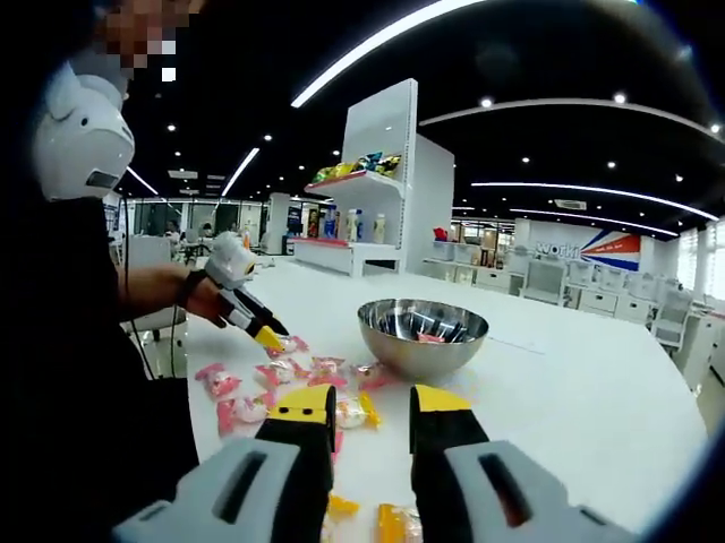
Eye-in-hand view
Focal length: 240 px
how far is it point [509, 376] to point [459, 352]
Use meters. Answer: 0.157
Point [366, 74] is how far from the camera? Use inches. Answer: 80.7
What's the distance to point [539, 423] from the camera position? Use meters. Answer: 0.199
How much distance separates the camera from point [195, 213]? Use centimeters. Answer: 526.7
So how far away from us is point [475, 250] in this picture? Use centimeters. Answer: 251.9
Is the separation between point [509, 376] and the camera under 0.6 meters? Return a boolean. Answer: true
